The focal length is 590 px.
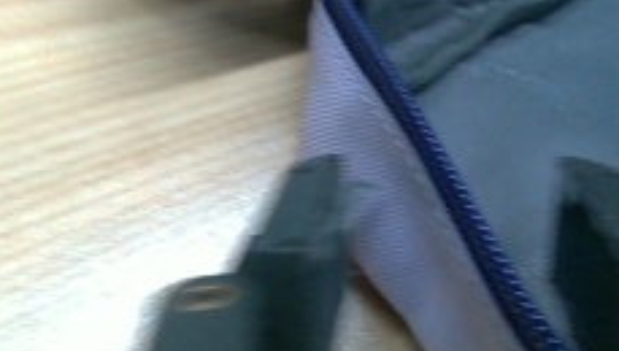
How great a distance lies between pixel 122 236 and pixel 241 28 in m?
0.057

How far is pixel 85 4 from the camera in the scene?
0.475 ft

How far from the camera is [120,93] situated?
0.135 metres

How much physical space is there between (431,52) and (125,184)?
7.2cm

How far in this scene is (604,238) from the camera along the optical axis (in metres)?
0.074

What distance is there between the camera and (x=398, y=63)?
13.3cm

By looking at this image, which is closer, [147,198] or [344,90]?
[344,90]

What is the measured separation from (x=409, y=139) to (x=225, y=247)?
51 mm

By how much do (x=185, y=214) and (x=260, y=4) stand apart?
58 millimetres

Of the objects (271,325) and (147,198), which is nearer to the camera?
(271,325)

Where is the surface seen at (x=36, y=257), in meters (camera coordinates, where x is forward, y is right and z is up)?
(0.117, -0.049, -0.016)

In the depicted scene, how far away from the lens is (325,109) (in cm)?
10.1

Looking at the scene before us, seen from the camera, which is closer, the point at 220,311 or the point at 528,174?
the point at 220,311

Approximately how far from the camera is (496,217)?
4.35 inches

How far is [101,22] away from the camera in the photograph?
0.469 feet

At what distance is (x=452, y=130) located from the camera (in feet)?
0.419

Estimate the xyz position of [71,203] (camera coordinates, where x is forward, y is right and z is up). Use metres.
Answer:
(0.123, -0.045, -0.006)

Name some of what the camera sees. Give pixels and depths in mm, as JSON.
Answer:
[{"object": "zipper", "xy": [436, 168], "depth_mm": 82}]
